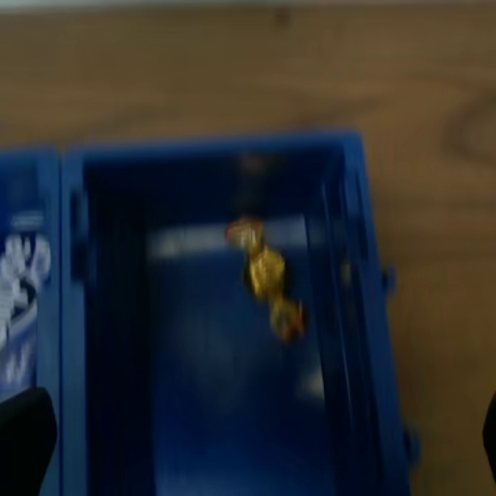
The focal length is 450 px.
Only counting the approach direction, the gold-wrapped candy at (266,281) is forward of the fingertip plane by 10.8 cm.
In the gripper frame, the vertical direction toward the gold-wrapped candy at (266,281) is down.
